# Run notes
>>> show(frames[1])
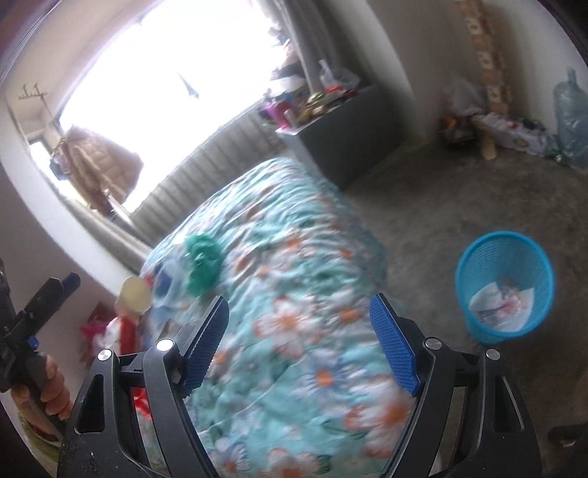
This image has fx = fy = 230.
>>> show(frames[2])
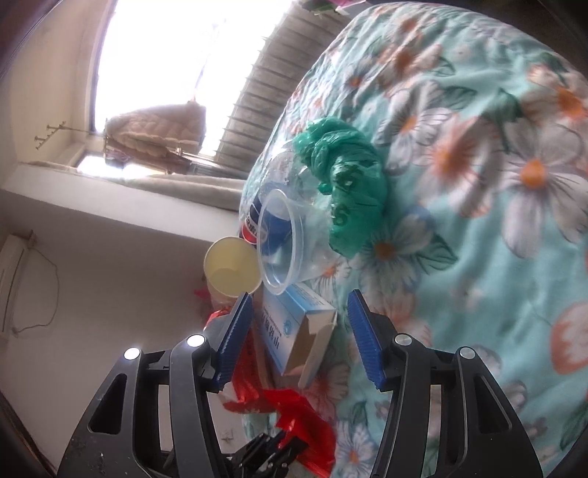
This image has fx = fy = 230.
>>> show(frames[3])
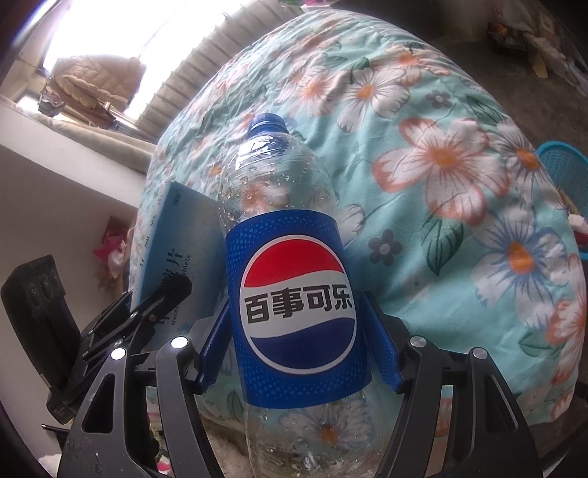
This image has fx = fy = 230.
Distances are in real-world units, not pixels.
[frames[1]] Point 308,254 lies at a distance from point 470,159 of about 105 centimetres.
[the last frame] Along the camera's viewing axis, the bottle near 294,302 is 9 centimetres out.
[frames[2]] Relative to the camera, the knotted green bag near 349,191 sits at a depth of 13 centimetres.
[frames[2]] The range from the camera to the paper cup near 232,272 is 25 centimetres.
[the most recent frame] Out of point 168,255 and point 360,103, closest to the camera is point 360,103.
